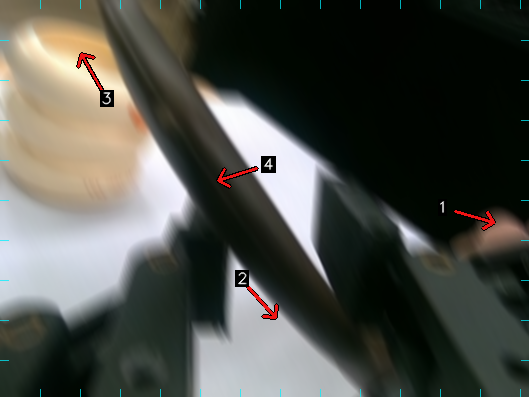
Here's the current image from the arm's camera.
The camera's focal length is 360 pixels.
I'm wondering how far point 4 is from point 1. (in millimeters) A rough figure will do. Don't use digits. Two hundred four millimetres.
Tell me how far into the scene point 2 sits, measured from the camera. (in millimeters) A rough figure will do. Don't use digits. Two hundred sixty-six millimetres.
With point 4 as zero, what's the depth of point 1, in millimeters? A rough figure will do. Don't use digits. One hundred fifty-one millimetres.
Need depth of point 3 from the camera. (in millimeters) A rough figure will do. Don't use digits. Two hundred sixty-three millimetres.
